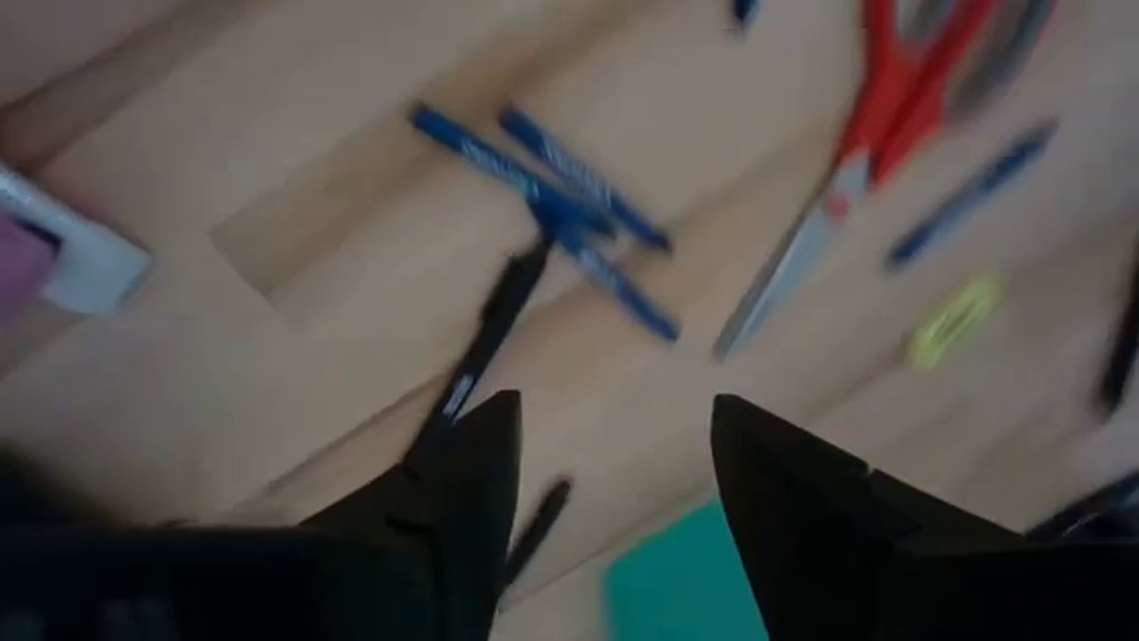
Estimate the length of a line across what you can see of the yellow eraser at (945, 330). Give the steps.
Physical span: about 5.8 cm
Endpoints: (910, 362), (998, 282)
Span in pixels = sqrt((998 - 910)^2 + (362 - 282)^2) = 119 px
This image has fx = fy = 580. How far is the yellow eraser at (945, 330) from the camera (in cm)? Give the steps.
Distance from the camera = focal length * physical span / span in pixels = 580 * 5.8 / 119 = 28.3 cm
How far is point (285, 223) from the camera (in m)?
0.204
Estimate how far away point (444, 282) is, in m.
0.226
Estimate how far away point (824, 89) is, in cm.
22.6
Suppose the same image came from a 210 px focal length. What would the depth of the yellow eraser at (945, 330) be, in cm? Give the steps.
Distance from the camera = focal length * physical span / span in pixels = 210 * 5.8 / 119 = 10.2 cm
